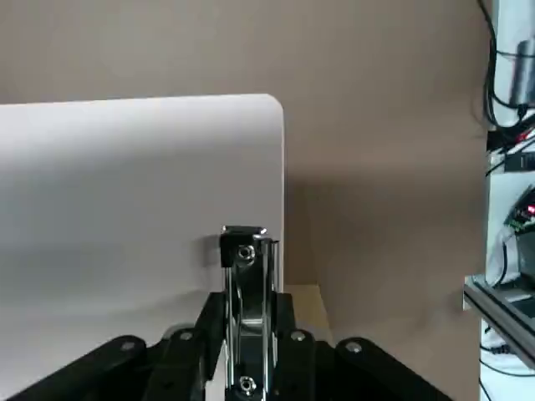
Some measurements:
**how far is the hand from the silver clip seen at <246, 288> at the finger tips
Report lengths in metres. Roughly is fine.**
Approximately 0.02 metres.

